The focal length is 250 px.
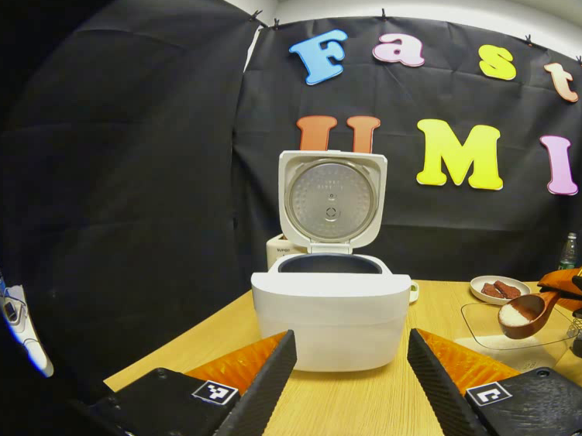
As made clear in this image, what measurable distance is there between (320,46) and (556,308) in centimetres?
136.7

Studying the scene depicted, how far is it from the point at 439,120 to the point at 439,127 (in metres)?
0.033

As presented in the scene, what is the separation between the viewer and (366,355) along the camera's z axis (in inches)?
11.04

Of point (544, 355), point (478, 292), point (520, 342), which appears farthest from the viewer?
point (478, 292)

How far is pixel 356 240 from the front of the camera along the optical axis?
0.529 m

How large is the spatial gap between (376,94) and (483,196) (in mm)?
587

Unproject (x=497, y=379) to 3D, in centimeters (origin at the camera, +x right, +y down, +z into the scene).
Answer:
(7.7, 7.8, 5.2)

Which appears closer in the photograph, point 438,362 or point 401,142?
point 438,362

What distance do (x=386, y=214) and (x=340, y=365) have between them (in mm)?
624

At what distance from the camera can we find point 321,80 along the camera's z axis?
0.844 meters

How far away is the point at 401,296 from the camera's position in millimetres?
273

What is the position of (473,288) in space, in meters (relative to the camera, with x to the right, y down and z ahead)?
(0.484, 0.223, 0.511)

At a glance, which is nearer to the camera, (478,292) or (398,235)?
(478,292)

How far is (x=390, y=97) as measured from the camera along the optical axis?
0.768m

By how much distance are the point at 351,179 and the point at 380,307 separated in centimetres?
30.7

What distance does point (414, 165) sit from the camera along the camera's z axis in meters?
0.753

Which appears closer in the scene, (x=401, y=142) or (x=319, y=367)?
(x=319, y=367)

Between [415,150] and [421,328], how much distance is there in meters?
0.656

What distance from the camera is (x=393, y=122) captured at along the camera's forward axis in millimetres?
770

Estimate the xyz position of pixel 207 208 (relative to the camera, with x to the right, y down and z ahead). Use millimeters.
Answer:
(-306, -39, 859)

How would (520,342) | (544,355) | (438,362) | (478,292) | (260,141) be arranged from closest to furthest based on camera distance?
(438,362), (544,355), (520,342), (478,292), (260,141)

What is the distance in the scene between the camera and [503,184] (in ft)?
2.016

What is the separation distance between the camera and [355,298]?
27.4 centimetres
